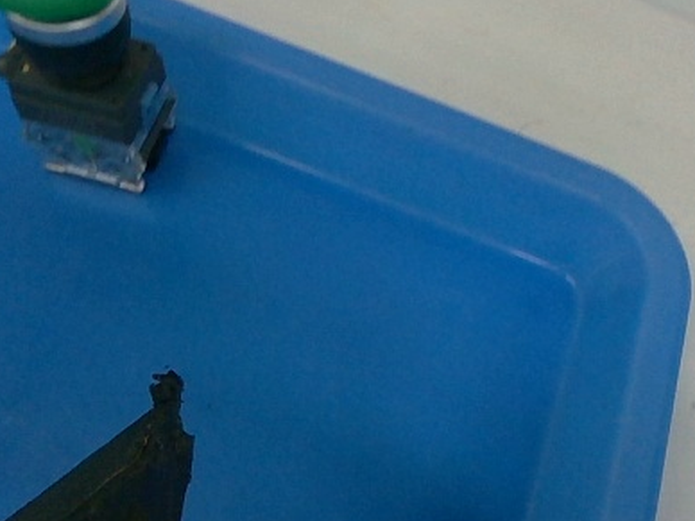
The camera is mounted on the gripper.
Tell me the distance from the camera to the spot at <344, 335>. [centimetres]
It's about 21.5 centimetres away.
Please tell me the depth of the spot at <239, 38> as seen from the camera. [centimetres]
Close to 23.0 centimetres.
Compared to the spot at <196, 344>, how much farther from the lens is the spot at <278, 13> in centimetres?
Close to 7.2 centimetres.
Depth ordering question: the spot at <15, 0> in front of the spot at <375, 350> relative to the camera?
yep
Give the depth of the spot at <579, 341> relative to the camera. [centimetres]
Roughly 21.6 centimetres from the viewpoint.
